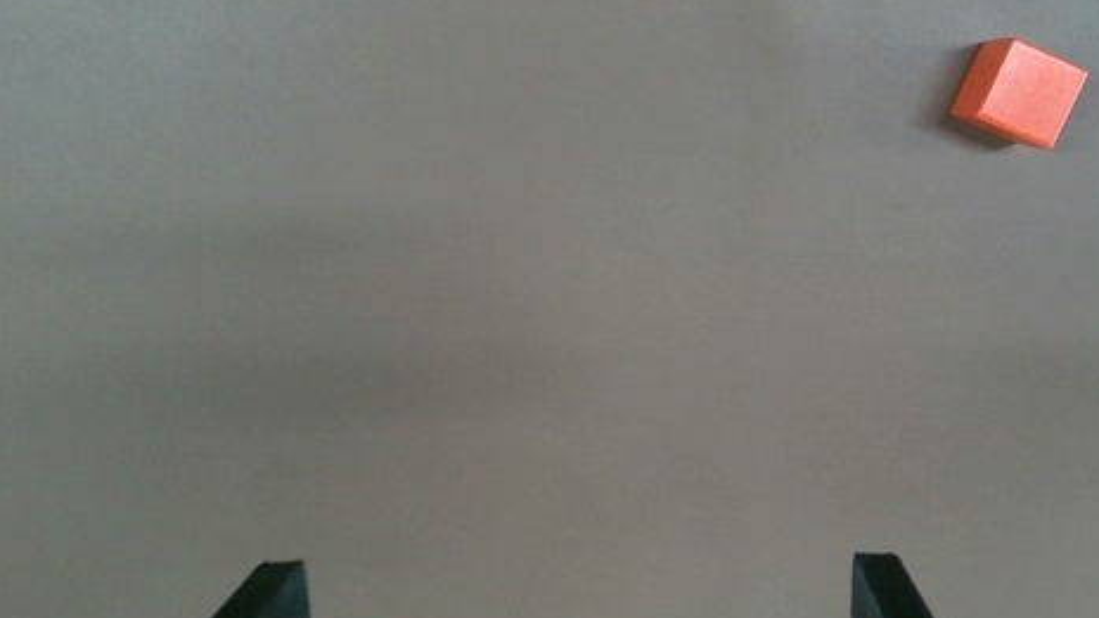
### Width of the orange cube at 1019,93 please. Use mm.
60 millimeters

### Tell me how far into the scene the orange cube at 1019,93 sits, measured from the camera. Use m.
0.52 meters

